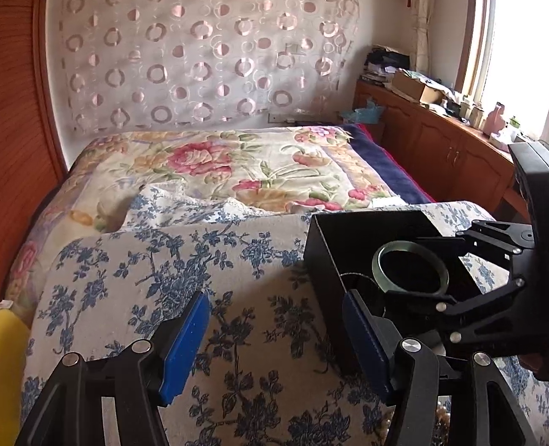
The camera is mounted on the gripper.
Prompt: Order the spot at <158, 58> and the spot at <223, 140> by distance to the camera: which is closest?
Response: spot at <223, 140>

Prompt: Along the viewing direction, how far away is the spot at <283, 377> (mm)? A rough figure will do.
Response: 168

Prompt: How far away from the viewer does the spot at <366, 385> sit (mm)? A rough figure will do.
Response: 162

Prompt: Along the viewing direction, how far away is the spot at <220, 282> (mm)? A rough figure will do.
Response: 232

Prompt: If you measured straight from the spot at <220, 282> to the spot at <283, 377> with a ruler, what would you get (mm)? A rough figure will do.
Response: 104

